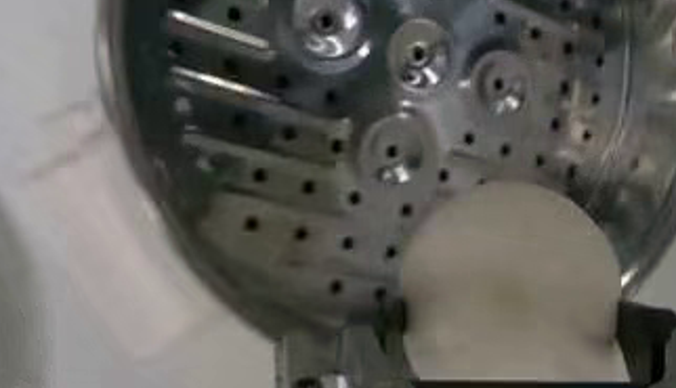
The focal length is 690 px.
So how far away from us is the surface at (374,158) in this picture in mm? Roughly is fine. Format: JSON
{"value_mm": 354}
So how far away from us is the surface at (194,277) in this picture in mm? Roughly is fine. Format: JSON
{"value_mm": 262}
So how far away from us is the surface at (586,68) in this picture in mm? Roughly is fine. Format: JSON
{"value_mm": 389}
